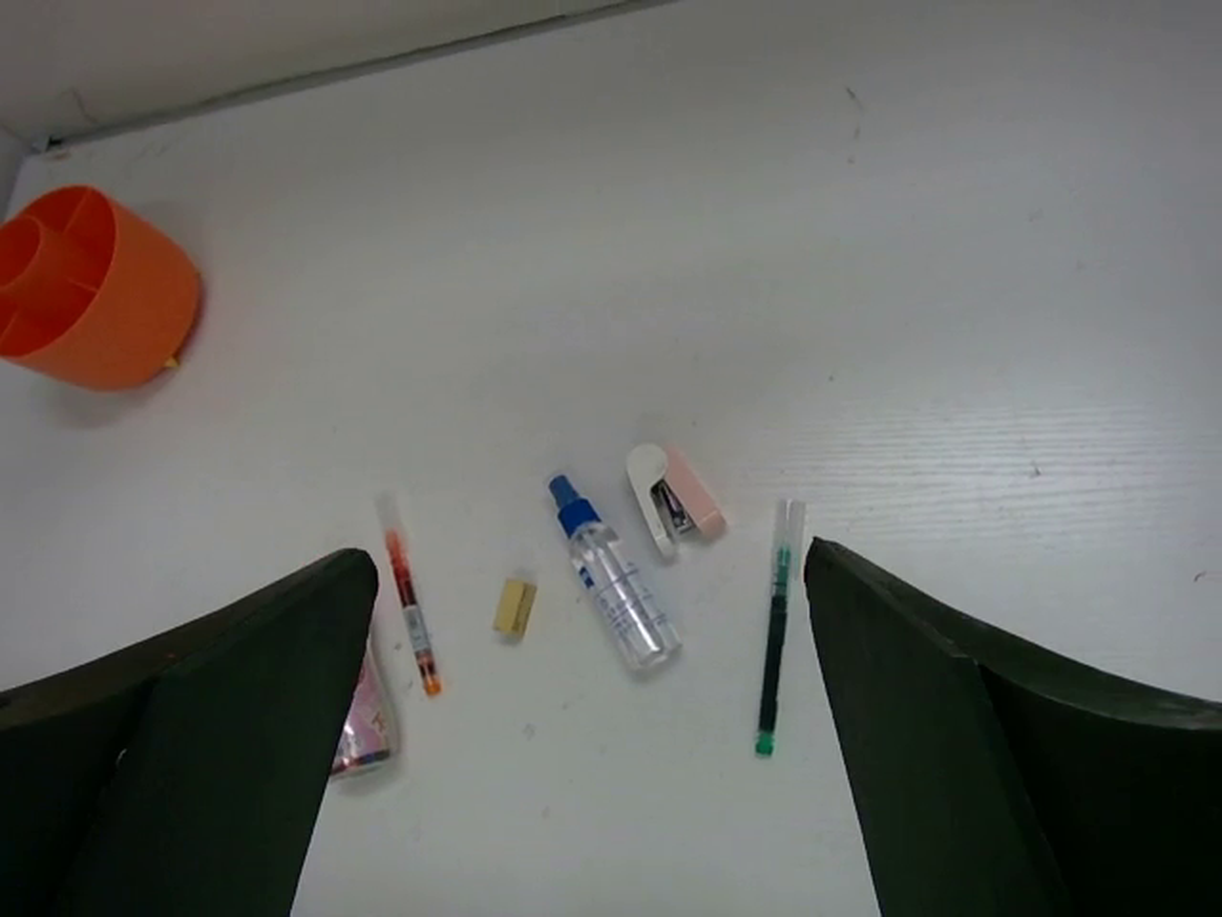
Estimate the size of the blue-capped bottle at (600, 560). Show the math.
Actual size ≈ 12.9 cm
Edges: (552, 480), (661, 662)
Size in pixels = √((661 - 552)² + (662 - 480)²) = 212 px
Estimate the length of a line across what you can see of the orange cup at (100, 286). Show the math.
Actual size ≈ 15.0 cm
Edges: (100, 191), (100, 388)
Size in pixels = 388 - 191 = 197 px
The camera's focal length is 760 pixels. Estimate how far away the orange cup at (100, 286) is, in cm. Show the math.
Distance from the camera = focal length × actual size / size in pixels = 760 × 15.0 / 197 = 57.9 cm
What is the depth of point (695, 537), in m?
0.456
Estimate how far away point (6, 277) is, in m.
0.557
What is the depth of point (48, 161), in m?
0.769
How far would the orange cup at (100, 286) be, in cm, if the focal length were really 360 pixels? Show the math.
Distance from the camera = focal length × actual size / size in pixels = 360 × 15.0 / 197 = 27.4 cm
